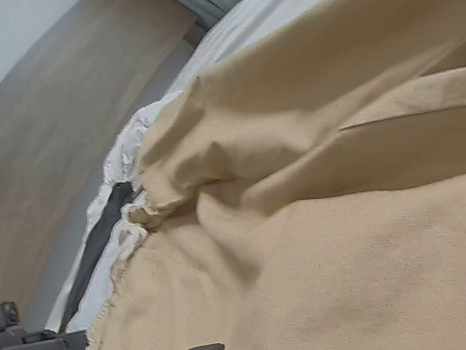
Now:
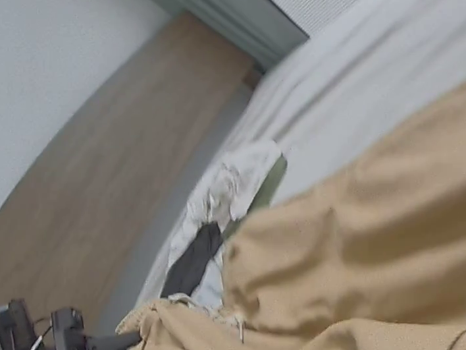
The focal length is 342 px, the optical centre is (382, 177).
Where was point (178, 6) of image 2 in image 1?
out of view
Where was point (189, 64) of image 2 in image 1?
[126, 21]
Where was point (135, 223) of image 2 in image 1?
[66, 194]
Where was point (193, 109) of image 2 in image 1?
[130, 69]
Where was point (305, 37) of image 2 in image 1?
out of view
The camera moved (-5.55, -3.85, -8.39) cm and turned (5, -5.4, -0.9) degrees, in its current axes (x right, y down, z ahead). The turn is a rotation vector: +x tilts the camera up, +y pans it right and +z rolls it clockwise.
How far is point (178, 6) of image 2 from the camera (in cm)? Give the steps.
Match in image 1: out of view, so can't triangulate
Depth ≈ 122.1 cm
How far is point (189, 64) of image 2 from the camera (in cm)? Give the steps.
Match in image 1: (126, 21)
Lens distortion: too large to triangulate
Depth ≈ 119.5 cm
